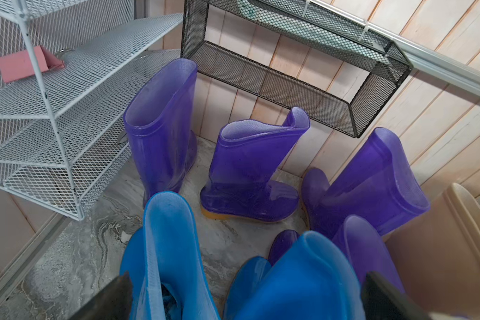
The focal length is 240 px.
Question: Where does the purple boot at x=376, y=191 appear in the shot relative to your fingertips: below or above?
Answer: above

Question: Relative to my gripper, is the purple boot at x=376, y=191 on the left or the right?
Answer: right

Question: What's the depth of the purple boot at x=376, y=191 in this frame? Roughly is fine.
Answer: 14 inches

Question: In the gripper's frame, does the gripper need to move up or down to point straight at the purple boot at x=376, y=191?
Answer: down

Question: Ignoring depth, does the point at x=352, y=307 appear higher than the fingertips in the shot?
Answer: no

